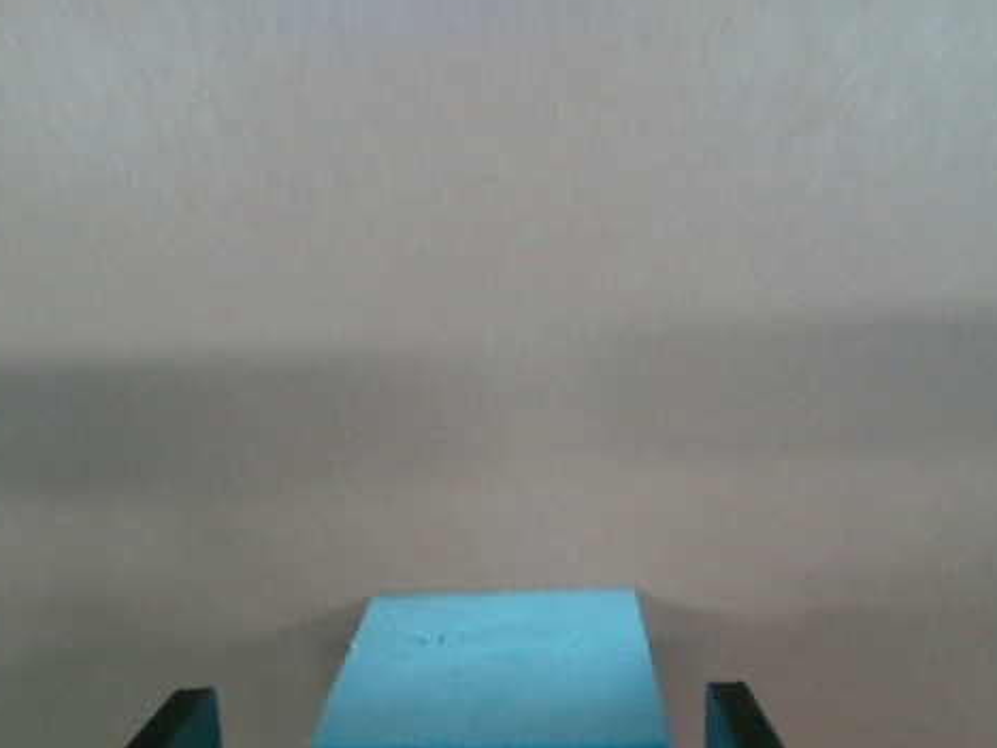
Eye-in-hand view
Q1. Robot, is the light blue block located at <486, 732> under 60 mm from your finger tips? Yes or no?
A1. Yes

